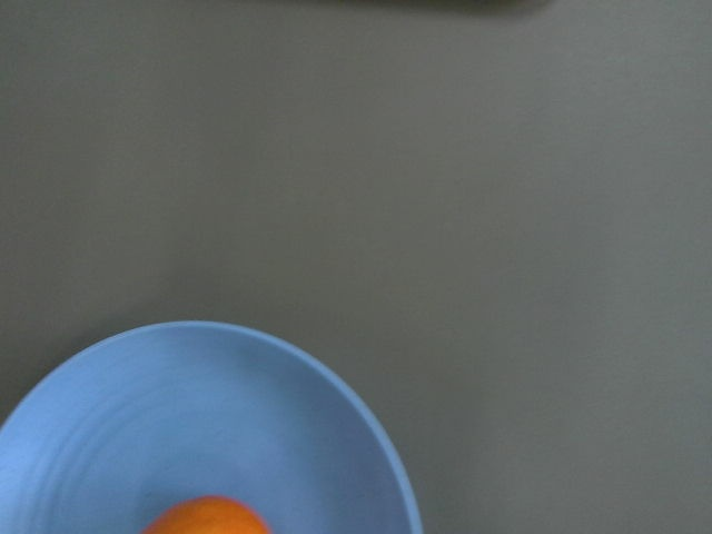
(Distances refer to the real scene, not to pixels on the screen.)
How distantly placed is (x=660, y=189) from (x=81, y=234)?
310 mm

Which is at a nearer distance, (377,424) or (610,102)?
(377,424)

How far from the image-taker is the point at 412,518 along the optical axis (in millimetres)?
229

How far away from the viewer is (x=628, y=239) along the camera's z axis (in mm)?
255

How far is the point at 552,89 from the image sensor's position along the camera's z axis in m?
0.268

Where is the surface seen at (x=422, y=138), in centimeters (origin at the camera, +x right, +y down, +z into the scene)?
(3.4, -6.8, 27.4)

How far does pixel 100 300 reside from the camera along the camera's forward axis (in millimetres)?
285

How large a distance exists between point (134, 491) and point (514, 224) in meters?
0.241

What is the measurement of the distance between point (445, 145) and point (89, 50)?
0.217 metres

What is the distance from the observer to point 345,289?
0.270 meters

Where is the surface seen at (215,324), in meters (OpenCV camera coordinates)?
(-0.068, 0.028, 0.248)

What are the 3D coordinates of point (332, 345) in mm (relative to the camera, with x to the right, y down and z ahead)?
(-13, 42, 267)

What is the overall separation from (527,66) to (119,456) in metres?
0.297

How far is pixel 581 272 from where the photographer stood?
0.841 feet

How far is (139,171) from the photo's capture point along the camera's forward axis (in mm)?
291

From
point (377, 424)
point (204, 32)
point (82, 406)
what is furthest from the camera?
point (204, 32)

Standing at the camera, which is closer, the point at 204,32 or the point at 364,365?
the point at 364,365

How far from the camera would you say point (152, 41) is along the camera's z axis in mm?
299

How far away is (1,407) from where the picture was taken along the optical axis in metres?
0.286

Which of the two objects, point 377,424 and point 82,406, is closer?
point 377,424

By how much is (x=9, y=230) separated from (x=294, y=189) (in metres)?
0.169

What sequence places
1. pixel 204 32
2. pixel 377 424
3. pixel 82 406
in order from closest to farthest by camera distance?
pixel 377 424 → pixel 82 406 → pixel 204 32
